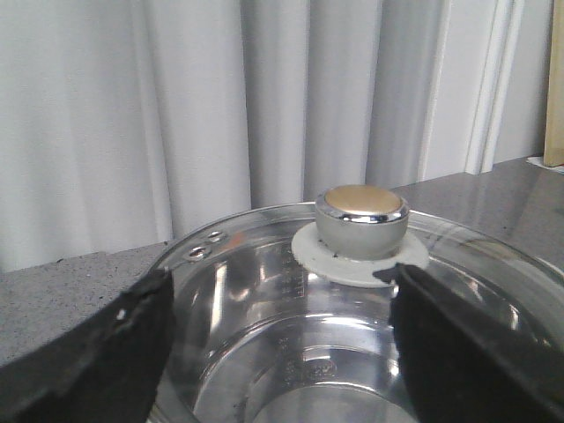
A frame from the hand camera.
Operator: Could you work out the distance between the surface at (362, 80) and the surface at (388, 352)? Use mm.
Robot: 479 millimetres
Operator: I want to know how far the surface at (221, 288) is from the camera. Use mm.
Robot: 296 millimetres
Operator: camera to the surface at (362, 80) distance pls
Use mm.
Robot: 679 millimetres
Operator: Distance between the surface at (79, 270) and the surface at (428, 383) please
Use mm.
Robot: 495 millimetres
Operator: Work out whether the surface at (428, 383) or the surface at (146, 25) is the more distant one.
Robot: The surface at (146, 25)
